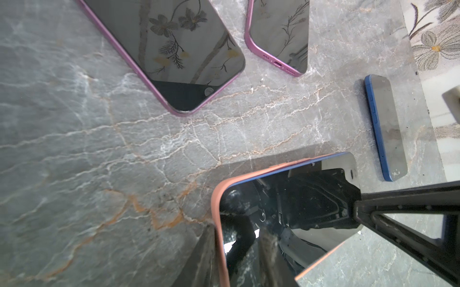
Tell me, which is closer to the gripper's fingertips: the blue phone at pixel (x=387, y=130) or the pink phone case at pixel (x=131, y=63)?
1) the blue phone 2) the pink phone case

2) the pink phone case

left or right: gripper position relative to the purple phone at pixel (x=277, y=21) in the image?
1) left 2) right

1) left

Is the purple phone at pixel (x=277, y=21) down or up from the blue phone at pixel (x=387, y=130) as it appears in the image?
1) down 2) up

2) up

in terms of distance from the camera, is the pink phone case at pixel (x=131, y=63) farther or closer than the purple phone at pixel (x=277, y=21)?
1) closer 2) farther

1) closer

